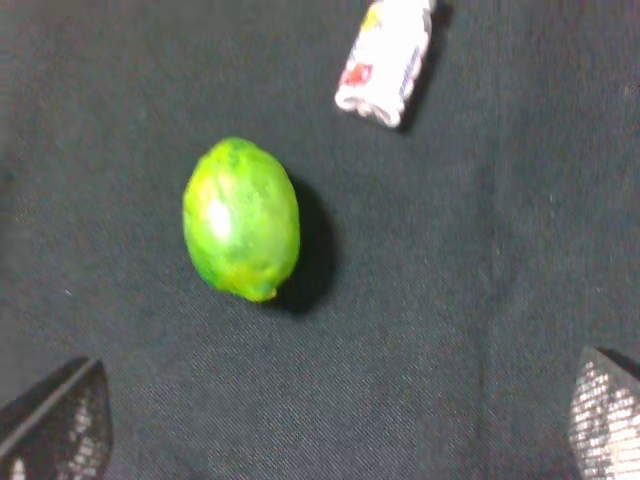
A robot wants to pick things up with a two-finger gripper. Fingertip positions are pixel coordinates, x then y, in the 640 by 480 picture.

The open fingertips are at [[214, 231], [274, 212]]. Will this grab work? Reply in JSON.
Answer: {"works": false, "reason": "too_narrow"}

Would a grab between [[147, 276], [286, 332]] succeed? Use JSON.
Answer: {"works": false, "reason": "slips"}

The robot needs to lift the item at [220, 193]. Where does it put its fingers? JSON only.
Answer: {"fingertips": [[171, 221], [319, 217]]}

